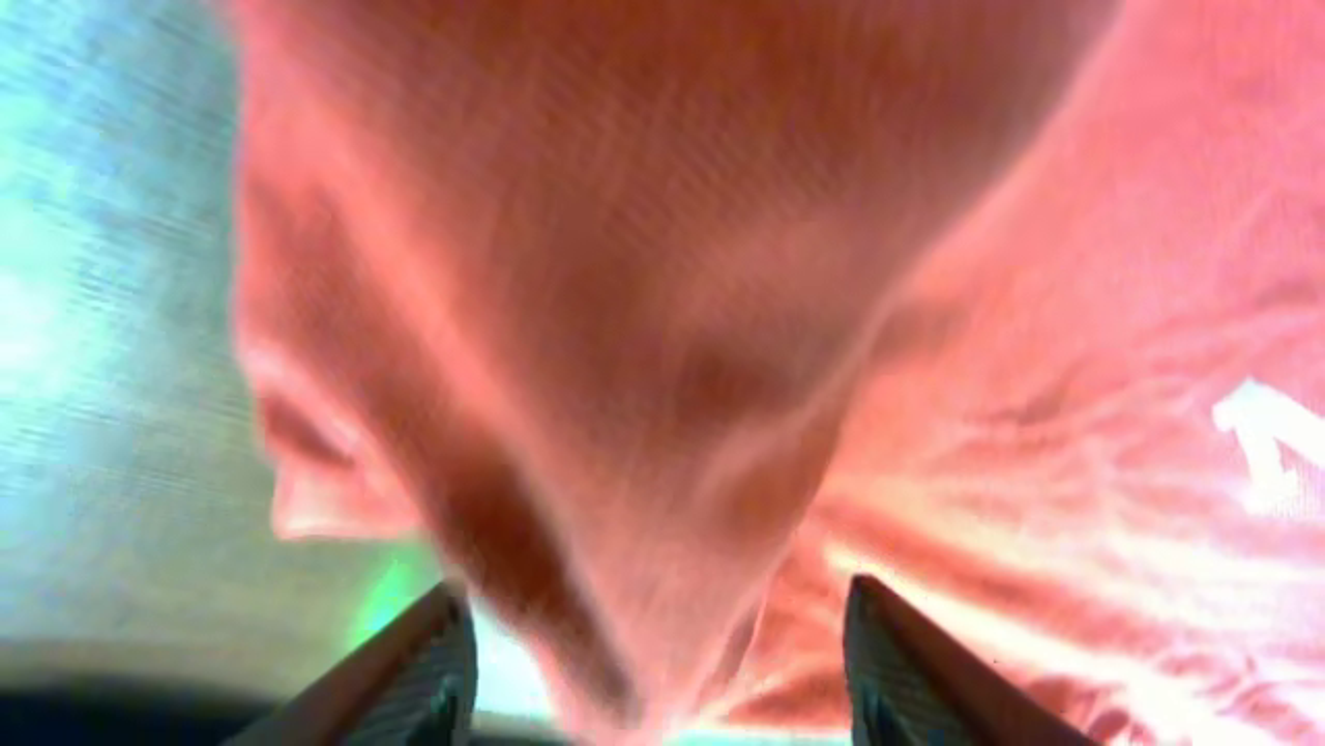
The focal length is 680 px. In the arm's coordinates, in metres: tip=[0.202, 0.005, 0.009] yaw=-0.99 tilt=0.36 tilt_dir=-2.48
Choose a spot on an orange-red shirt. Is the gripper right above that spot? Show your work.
Orange-red shirt: pixel (684, 270)
Going straight down, the gripper lands at: (655, 482)
Error right in the picture ≈ 0.003 m
Error up in the picture ≈ 0.046 m
Picture right, in the arm's axes = (cos(yaw), sin(yaw)) = (cos(-0.99), sin(-0.99)) = (0.549, -0.836)
Picture up, in the arm's axes = (-sin(yaw), cos(yaw)) = (0.836, 0.549)
Move = error right * picture right + error up * picture up = 0.003 * (0.549, -0.836) + 0.046 * (0.836, 0.549) = (0.040, 0.023) m
Goal = tip + move = (0.202, 0.005) + (0.040, 0.023) = (0.242, 0.028) m
Distance to move = sqrt(0.040^2 + 0.023^2) = 0.046 m
Lined up (within 0.02 m)? 0.046 >= 0.02, so no
